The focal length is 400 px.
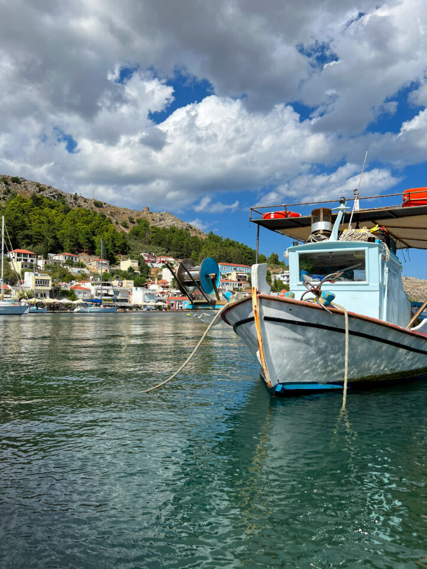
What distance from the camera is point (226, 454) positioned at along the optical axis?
19.0 feet

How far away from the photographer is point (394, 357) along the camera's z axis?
956 centimetres

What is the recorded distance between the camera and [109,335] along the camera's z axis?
3134 centimetres

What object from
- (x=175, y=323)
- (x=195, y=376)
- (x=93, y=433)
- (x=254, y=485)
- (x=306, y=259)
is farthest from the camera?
(x=175, y=323)

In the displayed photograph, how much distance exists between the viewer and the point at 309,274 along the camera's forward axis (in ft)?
33.1

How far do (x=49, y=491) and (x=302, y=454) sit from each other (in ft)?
11.1

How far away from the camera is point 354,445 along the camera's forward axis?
6000 millimetres

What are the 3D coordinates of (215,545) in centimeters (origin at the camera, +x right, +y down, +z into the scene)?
(2, 234, 356)

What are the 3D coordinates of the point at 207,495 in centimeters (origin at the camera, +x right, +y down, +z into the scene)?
(-6, 240, 453)

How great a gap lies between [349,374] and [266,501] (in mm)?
5306

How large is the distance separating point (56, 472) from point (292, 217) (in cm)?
910

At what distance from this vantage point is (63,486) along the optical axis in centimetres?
472

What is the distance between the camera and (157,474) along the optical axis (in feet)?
16.6

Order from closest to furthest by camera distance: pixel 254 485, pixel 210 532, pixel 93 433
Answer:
pixel 210 532 < pixel 254 485 < pixel 93 433

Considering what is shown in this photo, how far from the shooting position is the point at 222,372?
13.5 meters

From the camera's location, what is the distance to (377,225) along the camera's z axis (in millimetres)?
11109

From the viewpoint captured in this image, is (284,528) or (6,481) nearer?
(284,528)

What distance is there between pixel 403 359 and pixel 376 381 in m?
0.93

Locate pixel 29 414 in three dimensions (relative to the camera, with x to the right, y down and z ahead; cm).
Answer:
(-369, 262, 803)

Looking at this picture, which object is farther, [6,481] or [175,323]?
[175,323]

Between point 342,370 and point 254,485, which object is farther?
point 342,370

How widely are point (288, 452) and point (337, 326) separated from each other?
313cm

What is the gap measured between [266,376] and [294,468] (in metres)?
3.33
